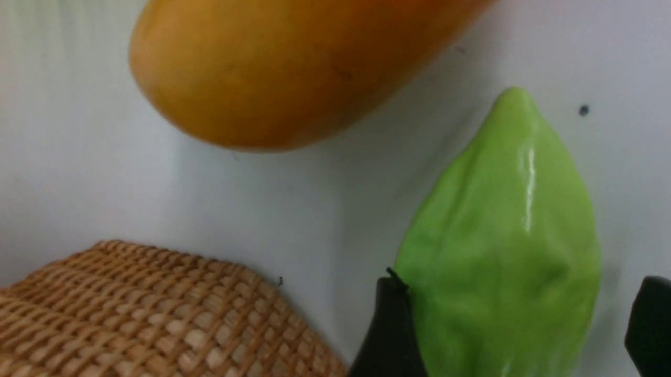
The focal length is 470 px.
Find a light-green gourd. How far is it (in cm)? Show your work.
Position in the image: (503, 235)
Edges: (407, 232), (595, 232)
Size in pixels = 595 - 407 = 188 px
Physical size: about 4.4 cm
Depth = focal length * physical size / size in pixels = 470 * 4.4 / 188 = 11.0 cm
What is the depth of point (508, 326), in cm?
11.1
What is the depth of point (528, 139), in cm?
10.8
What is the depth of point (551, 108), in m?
0.124
